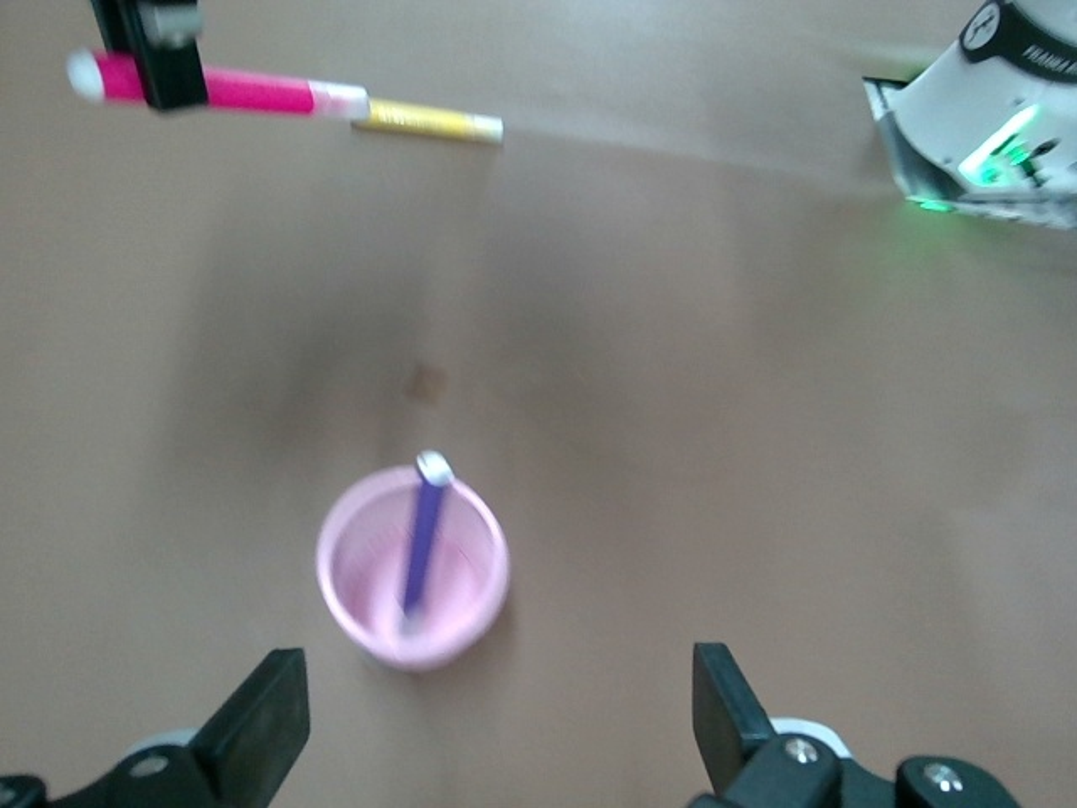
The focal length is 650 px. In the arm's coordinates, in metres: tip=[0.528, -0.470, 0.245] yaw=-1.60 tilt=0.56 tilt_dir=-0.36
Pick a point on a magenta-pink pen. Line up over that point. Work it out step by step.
Magenta-pink pen: at (103, 76)
Going straight down, the gripper lands at: (447, 692)
Gap right in the picture ~ -0.182 m
Gap up in the picture ~ 0.262 m
Picture right, in the arm's axes = (cos(yaw), sin(yaw)) = (cos(-1.60), sin(-1.60)) = (-0.029, -1.000)
Picture up, in the arm's axes = (-sin(yaw), cos(yaw)) = (1.000, -0.029)
Move = gap right * picture right + gap up * picture up = -0.182 * (-0.029, -1.000) + 0.262 * (1.000, -0.029) = (0.267, 0.174) m
New position = tip + move = (0.528, -0.470) + (0.267, 0.174) = (0.795, -0.296) m
Distance to move = sqrt(0.267**2 + 0.174**2) = 0.319 m
Lined up already (within 0.02 m)? 0.319 >= 0.02, so no
